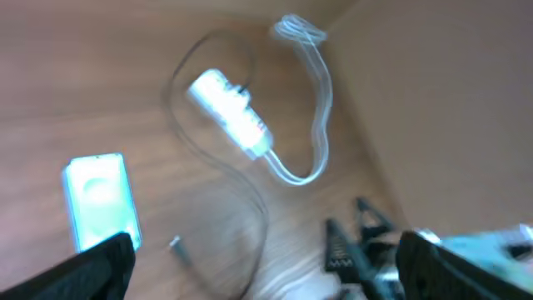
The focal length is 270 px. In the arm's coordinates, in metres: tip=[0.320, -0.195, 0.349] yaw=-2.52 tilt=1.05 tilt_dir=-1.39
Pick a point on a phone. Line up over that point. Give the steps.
Phone: at (98, 197)
Going straight down, the gripper lands at: (104, 268)
Gap right in the image ≈ -0.030 m
Gap up in the image ≈ 0.093 m
Image right, in the arm's axes = (cos(yaw), sin(yaw)) = (cos(-2.52), sin(-2.52)) = (-0.813, -0.582)
Image up, in the arm's axes = (-sin(yaw), cos(yaw)) = (0.582, -0.813)
Move = gap right * image right + gap up * image up = -0.030 * (-0.813, -0.582) + 0.093 * (0.582, -0.813) = (0.079, -0.058) m
Goal = tip + move = (0.320, -0.195) + (0.079, -0.058) = (0.399, -0.253) m
Length of the move = sqrt(0.079^2 + (-0.058)^2) = 0.098 m
Lined up already (within 0.02 m)? 0.098 >= 0.02, so no
